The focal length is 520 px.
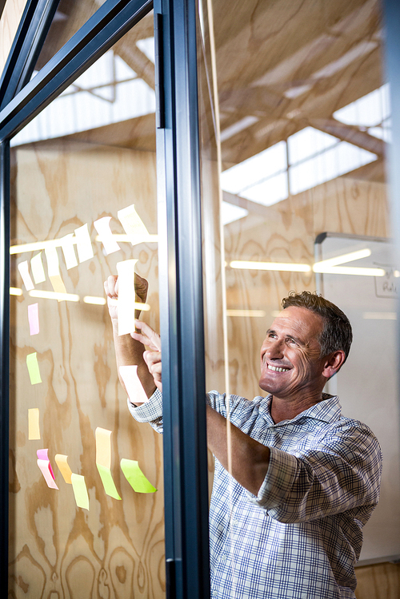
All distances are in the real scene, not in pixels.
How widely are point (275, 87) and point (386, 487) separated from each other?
2.61ft

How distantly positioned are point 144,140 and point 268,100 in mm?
280

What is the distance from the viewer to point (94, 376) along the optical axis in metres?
1.29

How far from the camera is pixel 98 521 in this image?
1.27 metres

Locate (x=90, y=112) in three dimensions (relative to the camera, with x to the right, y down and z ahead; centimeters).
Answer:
(-28, -49, 136)

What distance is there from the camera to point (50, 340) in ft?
4.93

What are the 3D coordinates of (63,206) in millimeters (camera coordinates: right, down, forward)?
(-379, -259, 1452)

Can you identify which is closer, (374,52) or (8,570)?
(374,52)

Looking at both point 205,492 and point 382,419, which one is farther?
point 205,492

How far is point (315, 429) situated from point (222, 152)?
1.82ft

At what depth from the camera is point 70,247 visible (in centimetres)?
141

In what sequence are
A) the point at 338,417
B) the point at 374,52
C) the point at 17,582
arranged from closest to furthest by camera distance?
the point at 374,52
the point at 338,417
the point at 17,582

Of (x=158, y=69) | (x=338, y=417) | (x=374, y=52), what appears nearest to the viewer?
(x=374, y=52)

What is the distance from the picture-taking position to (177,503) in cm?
98

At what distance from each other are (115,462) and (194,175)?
0.68 m

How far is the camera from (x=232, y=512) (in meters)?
0.98

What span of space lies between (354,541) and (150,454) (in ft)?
1.48

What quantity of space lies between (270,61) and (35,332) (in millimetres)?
1021

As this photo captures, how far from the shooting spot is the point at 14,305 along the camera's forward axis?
1.74 metres

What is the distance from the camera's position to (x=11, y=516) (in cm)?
172

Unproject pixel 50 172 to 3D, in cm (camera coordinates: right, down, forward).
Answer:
(-44, -37, 154)

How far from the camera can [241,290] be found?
0.99m

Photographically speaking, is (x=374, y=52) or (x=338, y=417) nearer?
(x=374, y=52)
